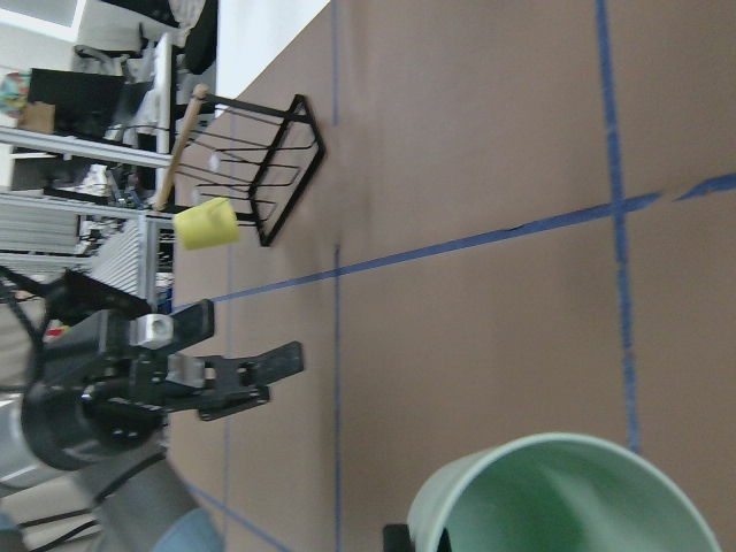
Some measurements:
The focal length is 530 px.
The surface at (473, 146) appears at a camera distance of 524 mm.
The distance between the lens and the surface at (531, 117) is 468 mm.
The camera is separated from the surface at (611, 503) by 192 mm.
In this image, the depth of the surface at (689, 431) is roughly 351 mm.
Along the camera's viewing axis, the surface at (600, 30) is 416 mm out.
